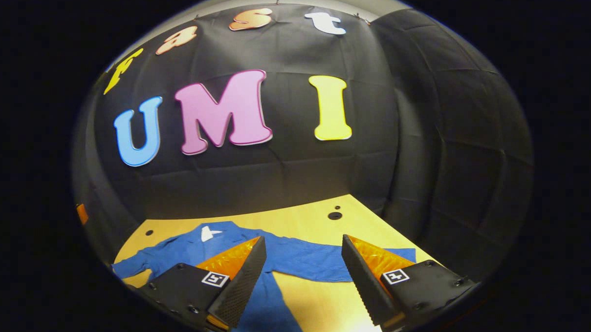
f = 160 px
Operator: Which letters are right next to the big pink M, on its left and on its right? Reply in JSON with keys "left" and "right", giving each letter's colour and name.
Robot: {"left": "blue U", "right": "yellow I"}
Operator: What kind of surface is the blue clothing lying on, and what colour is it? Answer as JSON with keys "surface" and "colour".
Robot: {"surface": "table", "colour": "light yellow wood"}
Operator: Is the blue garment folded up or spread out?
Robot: spread out
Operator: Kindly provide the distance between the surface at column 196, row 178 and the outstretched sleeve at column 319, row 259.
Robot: ~21.5 inches
